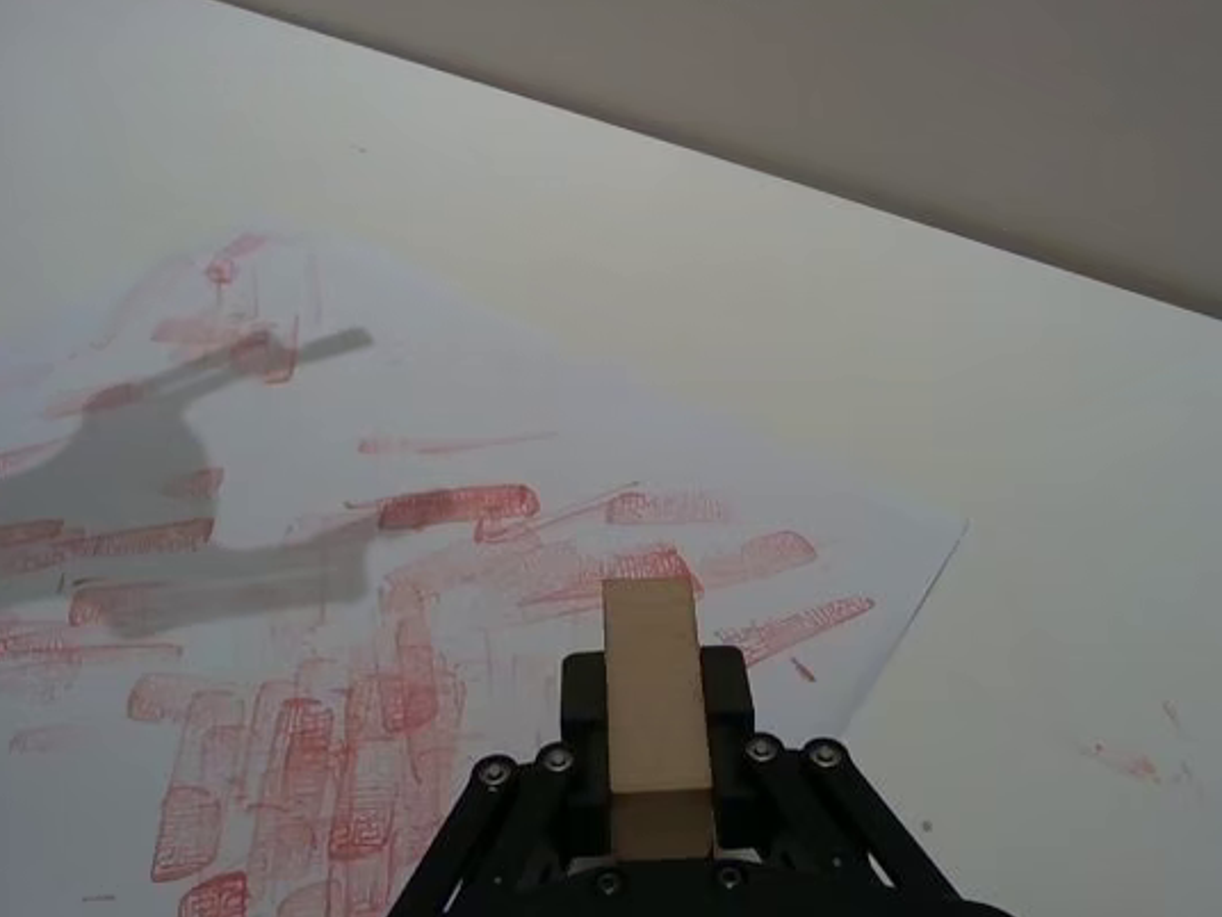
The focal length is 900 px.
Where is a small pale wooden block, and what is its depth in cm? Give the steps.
Pixel: (653, 705)
Endpoints: (605, 720), (705, 716)
Apparent span = √((705 - 605)² + (720 - 716)²) = 100 px
Physical span ≈ 1.7 cm
Depth = focal length · physical span / apparent span = 900 · 1.7 / 100 = 15.3 cm
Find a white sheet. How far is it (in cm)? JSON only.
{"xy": [653, 427], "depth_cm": 25.9}
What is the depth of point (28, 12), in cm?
50.5
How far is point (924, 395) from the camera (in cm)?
27.1
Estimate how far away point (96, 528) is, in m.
0.23
